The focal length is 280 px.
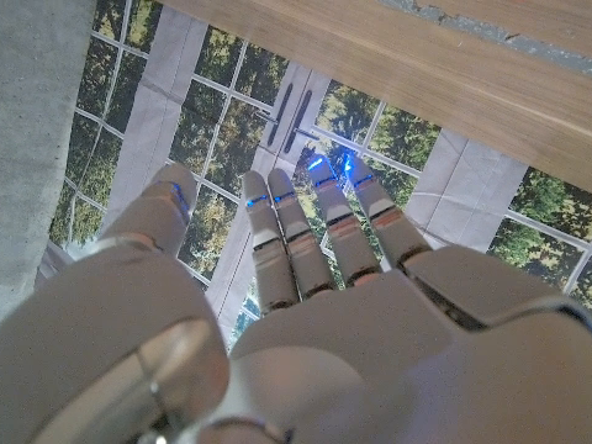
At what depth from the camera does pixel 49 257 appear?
92.5cm

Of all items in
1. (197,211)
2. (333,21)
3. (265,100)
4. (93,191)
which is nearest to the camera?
(333,21)

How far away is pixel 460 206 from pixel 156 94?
2.428 ft

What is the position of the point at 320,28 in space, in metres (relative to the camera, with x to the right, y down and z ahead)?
(0.035, -0.249, 0.392)

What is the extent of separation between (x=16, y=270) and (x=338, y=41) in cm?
114.7

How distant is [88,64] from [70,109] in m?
0.130

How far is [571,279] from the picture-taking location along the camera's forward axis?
412mm

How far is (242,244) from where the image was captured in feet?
2.082

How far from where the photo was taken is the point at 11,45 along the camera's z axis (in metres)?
0.705

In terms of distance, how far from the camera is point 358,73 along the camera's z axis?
1.499 ft

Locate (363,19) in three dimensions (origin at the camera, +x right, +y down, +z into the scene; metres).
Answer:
(0.078, -0.212, 0.314)

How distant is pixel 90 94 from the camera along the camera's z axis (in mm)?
829

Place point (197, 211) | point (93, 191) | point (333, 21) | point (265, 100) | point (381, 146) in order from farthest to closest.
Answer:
point (93, 191), point (197, 211), point (265, 100), point (381, 146), point (333, 21)

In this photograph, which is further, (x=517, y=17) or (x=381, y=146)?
(x=381, y=146)

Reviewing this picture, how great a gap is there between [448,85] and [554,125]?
0.410 feet

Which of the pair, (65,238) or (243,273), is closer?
(243,273)

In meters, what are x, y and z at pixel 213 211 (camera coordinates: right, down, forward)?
(-0.190, -0.022, 0.665)

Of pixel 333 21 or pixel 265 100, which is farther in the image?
pixel 265 100

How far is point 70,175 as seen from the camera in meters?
0.876

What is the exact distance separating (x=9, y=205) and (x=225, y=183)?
0.675 m

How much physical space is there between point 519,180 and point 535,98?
0.215 meters

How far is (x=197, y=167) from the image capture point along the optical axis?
26.79 inches

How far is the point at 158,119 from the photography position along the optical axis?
2.370ft
